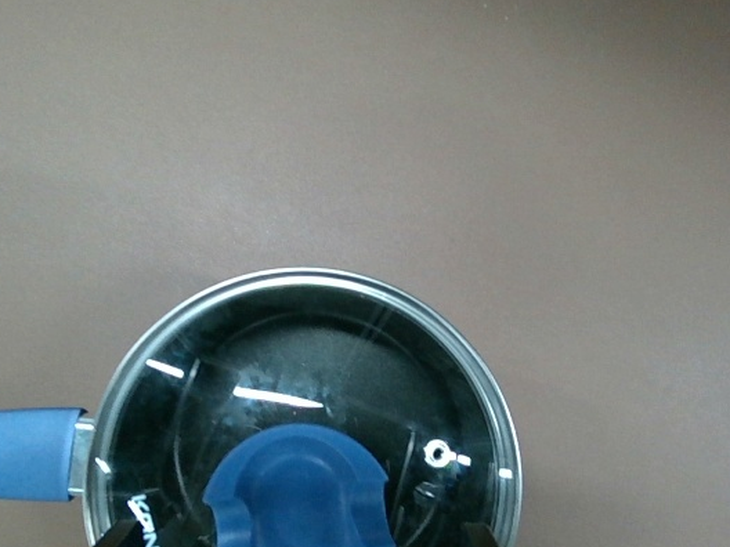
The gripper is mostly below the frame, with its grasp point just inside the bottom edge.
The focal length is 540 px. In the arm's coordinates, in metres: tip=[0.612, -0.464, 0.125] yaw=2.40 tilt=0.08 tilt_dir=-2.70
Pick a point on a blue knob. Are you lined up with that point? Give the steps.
Blue knob: pixel (300, 526)
Where the gripper would land: (303, 532)
Gap right in the image ≈ -0.001 m
Gap up in the image ≈ 0.002 m
Image right, in the arm's axes = (cos(yaw), sin(yaw)) = (cos(2.40), sin(2.40)) = (-0.737, 0.675)
Image up, in the arm's axes = (-sin(yaw), cos(yaw)) = (-0.675, -0.737)
Move = gap right × image right + gap up × image up = -0.001 × (-0.737, 0.675) + 0.002 × (-0.675, -0.737) = (-0.001, -0.002) m
Target = tip + move = (0.612, -0.464) + (-0.001, -0.002) = (0.611, -0.466) m
Distance to move = √((-0.001)² + (-0.002)²) = 0.002 m
Lined up (within 0.02 m)? 0.002 < 0.02, so yes
